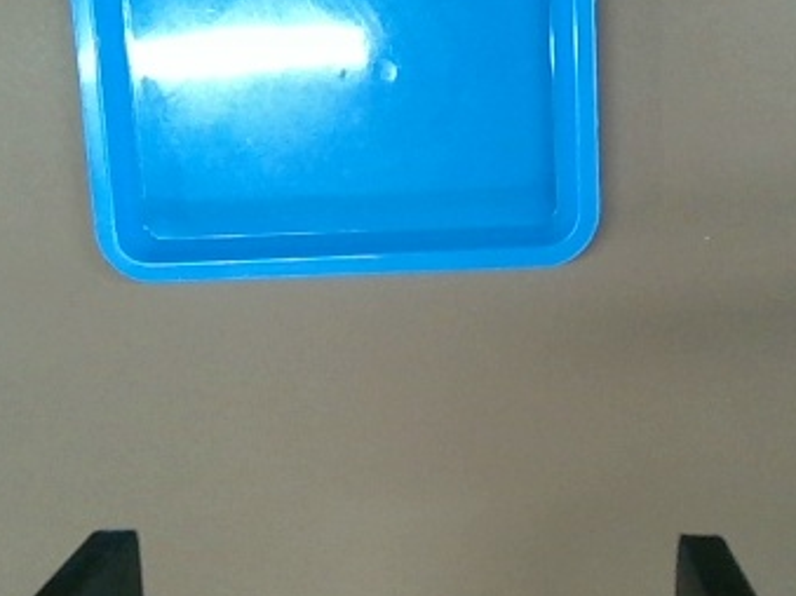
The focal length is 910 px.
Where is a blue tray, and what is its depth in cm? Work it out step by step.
Position in the image: (106, 139)
Opposite edges: (81, 75), (597, 55)
Span in the image = √((597 − 81)² + (75 − 55)²) = 516 px
Real span ≈ 33.5 cm
Distance from the camera = focal length × real span ÷ span in the image = 910 × 33.5 ÷ 516 = 59.1 cm
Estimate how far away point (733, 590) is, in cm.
12.9
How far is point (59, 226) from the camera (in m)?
0.628
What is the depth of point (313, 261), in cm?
61.0
